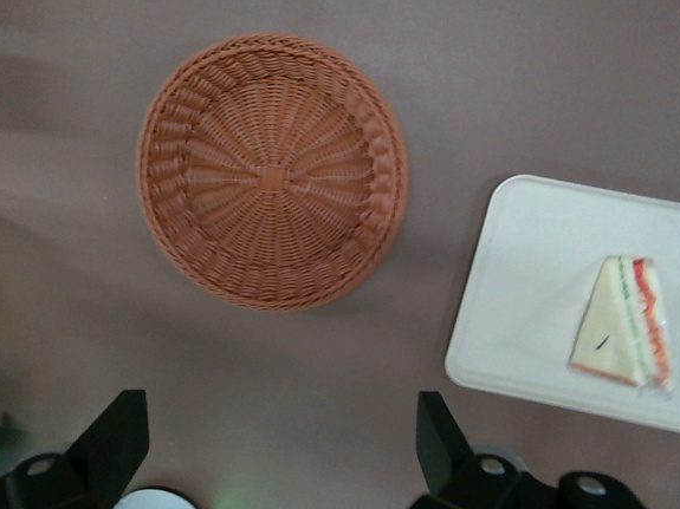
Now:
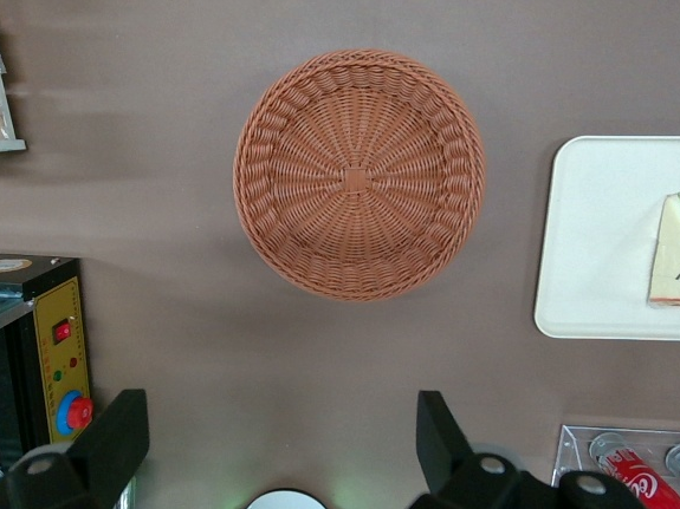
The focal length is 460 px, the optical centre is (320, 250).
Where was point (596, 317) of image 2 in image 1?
[512, 371]
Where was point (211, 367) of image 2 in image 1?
[102, 348]
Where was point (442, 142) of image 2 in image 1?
[372, 154]
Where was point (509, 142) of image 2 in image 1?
[446, 167]
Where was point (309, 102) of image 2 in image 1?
[235, 84]
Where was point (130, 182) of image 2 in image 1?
[40, 138]
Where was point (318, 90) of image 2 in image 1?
[246, 73]
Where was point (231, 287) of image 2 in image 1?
[132, 268]
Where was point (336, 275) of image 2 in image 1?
[237, 277]
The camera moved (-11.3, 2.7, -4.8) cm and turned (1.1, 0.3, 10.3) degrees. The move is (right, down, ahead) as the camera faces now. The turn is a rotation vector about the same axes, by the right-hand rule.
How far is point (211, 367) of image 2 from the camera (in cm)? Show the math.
Same point in image 1: (102, 348)
Lens distortion: small
With the camera's turn undone = (102, 348) rotated by (-1.1, -0.3, -10.3) degrees = (120, 395)
Parallax in x = 120 - 211 = -91 px
Pixels from centre = 120 - 320 = -200 px
Depth = (focal length * move right - pixels from centre * move ahead) / parallax = (460 * (-11.3) - (-200) * (-4.8)) / (-91) = (-5198 - 960) / (-91) = -6158 / (-91) = 67.7 cm
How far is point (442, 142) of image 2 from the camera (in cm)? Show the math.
Same point in image 1: (372, 154)
Lens distortion: small
With the camera's turn undone = (372, 154) rotated by (-1.1, -0.3, -10.3) degrees = (352, 156)
Parallax in x = 352 - 442 = -90 px
Pixels from centre = 352 - 320 = 32 px
Depth = (focal length * move right - pixels from centre * move ahead) / parallax = (460 * (-11.3) - 32 * (-4.8)) / (-90) = (-5198 - (-153.6)) / (-90) = -5044.4 / (-90) = 56.0 cm
